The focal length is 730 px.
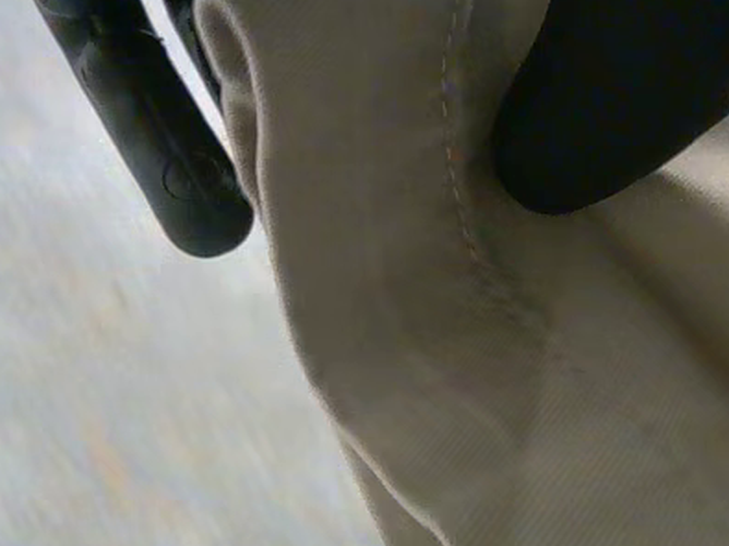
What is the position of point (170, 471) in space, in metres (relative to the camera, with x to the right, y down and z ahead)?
(-0.178, 0.183, 0.685)

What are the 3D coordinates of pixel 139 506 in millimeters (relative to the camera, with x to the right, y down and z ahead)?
(-203, 211, 674)

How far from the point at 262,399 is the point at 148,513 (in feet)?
0.465

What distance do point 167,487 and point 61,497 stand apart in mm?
93

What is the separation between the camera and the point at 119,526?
2.192 feet

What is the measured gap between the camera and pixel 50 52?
32.67 inches

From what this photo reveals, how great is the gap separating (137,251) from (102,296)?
0.184 feet

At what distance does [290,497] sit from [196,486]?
0.285 feet

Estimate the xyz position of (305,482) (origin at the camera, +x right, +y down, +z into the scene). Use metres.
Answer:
(-0.054, 0.194, 0.686)

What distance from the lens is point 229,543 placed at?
0.667 meters

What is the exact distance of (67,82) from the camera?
0.818 metres

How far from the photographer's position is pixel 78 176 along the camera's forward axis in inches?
30.71

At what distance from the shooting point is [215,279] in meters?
0.747

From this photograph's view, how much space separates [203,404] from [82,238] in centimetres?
21.8

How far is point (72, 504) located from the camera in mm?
673

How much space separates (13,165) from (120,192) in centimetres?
12.0

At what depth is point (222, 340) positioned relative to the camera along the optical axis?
2.386ft

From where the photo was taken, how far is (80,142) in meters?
0.793
